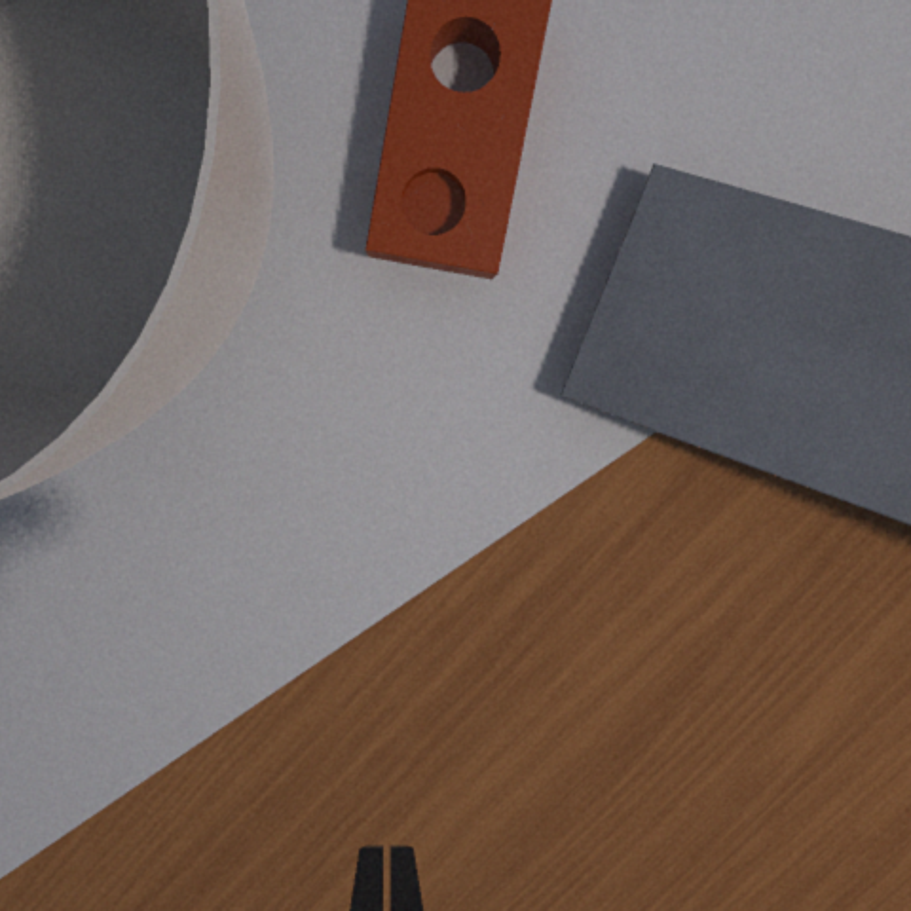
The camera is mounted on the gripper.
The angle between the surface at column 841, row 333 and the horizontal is 14°.
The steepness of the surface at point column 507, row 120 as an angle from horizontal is 0°.
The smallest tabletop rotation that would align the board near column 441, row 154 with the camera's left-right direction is 79°.
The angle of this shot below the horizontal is 81°.
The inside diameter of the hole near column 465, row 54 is 2.2 centimetres.
